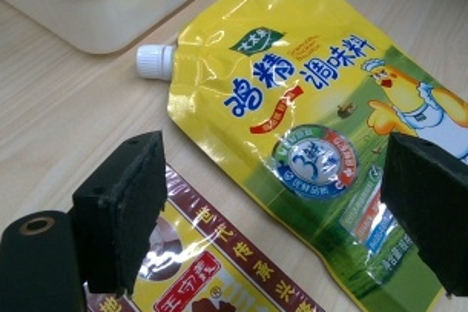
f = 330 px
### in this photo, which way does the packet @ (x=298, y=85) have to slide to end up at the little white cap @ (x=154, y=54): right or left?
[A] left
[B] right
A

### Does the width of the little white cap @ (x=154, y=54) exceed 0.87cm?
[A] No
[B] Yes
B

